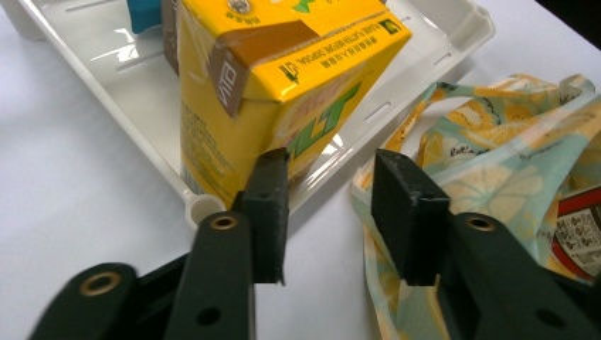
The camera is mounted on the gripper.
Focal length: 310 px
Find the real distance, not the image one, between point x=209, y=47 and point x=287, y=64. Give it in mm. 21mm
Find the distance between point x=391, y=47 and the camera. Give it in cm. 10cm
